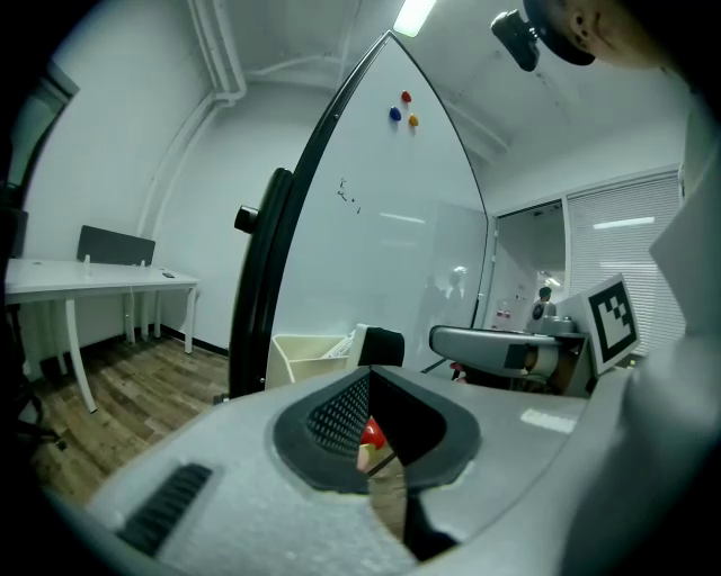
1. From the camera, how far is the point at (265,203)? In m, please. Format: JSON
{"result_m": 0.136}
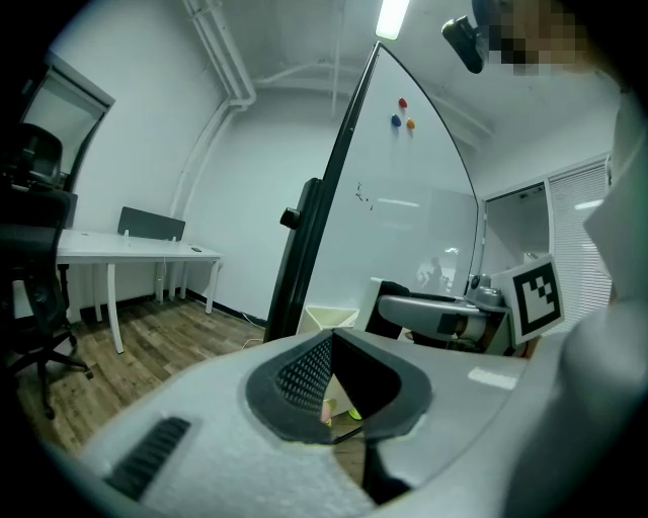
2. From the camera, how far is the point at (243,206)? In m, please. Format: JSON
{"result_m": 1.616}
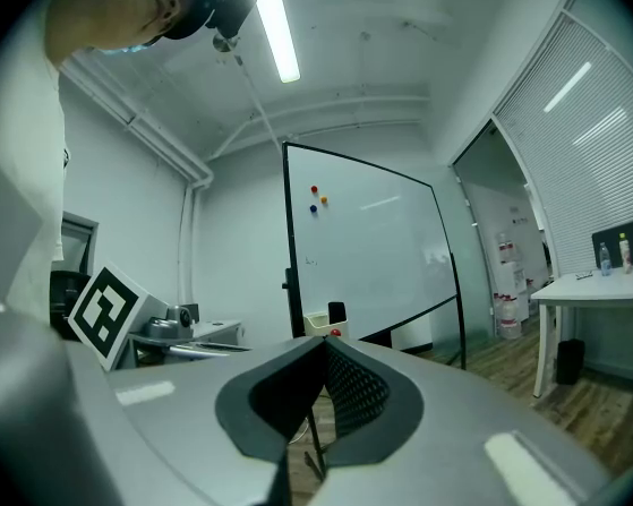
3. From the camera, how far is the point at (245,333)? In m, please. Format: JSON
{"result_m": 2.025}
